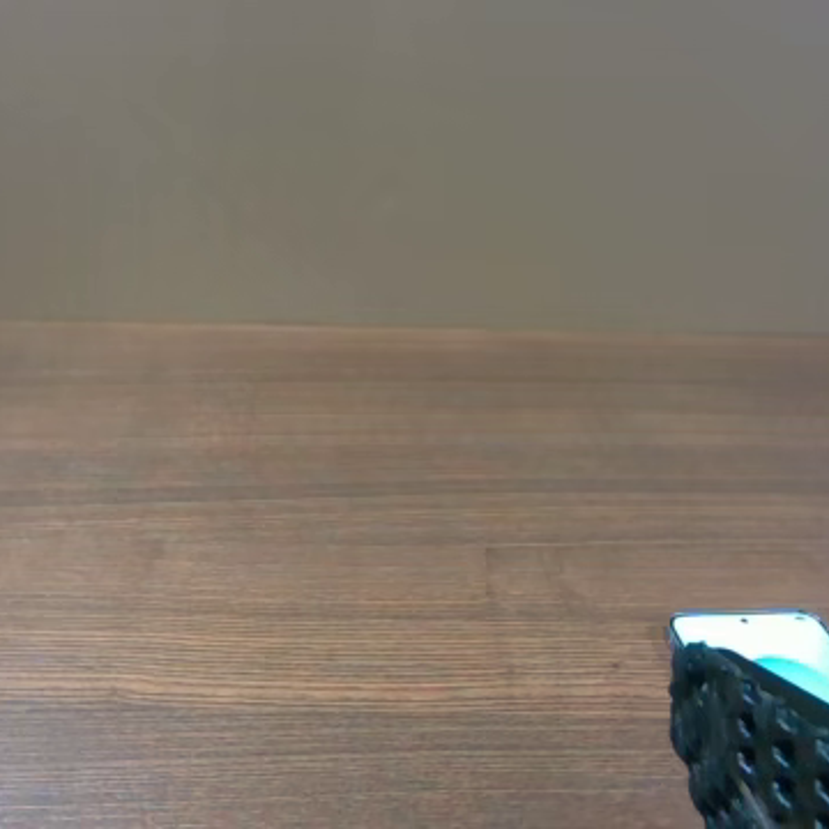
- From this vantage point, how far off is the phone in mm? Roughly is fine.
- Approximately 325 millimetres.
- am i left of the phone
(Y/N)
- Y.
